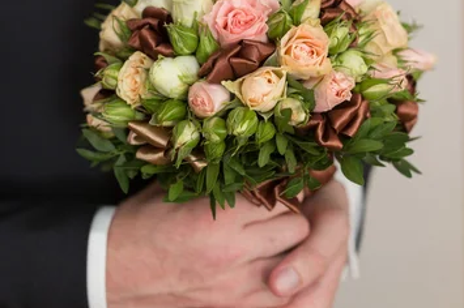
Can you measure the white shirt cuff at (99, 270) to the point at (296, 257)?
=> 14 centimeters
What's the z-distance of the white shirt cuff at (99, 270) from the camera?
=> 82 centimeters
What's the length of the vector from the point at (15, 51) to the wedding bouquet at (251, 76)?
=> 23 centimeters
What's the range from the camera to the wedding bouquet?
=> 72 centimeters
